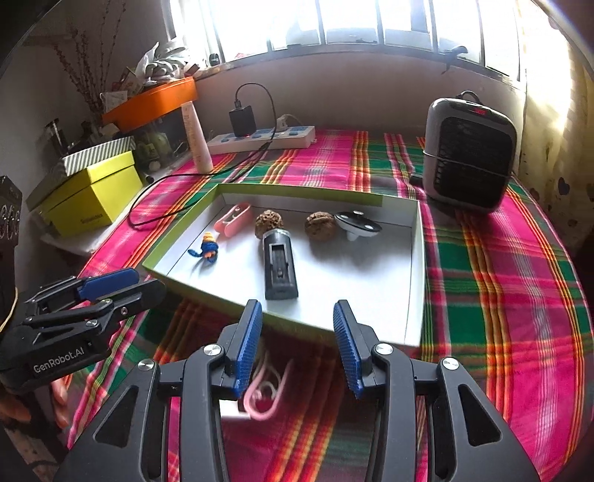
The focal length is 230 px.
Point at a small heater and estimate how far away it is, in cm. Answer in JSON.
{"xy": [469, 151], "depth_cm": 17.8}
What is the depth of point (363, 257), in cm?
20.4
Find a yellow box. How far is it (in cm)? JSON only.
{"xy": [106, 186], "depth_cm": 32.5}
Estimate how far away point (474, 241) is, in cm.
19.4
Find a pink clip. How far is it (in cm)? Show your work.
Position in the image: (229, 225)
Edges: (219, 232), (251, 206)
Apparent size = √((251 − 219)² + (232 − 206)²) = 41 px
Physical size ≈ 4.7 cm
Depth = focal length × physical size / apparent size = 230 × 4.7 / 41 = 26.4 cm
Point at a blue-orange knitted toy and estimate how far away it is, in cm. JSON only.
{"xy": [209, 246], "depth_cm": 22.1}
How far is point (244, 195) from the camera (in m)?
0.277
